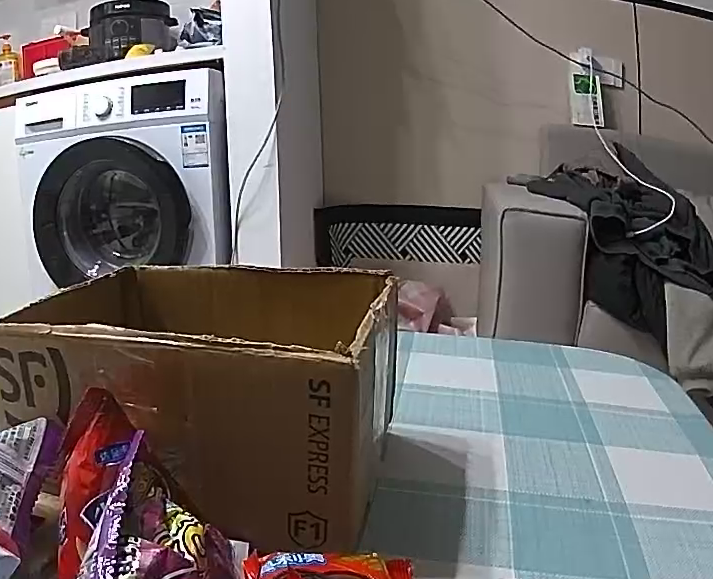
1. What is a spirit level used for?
It is used to check whether a surface is perfectly horizontal or vertical.
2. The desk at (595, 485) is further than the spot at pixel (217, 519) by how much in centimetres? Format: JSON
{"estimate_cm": 8}
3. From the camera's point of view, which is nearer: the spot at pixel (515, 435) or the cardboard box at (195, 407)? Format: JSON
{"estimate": "cardboard box at (195, 407)"}
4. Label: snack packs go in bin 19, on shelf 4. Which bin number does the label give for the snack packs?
Bin 19
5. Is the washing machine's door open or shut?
The washing machine's door is shut.
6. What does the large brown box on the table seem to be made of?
Corrugated cardboard
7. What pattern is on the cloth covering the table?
It has a teal and white checked pattern.
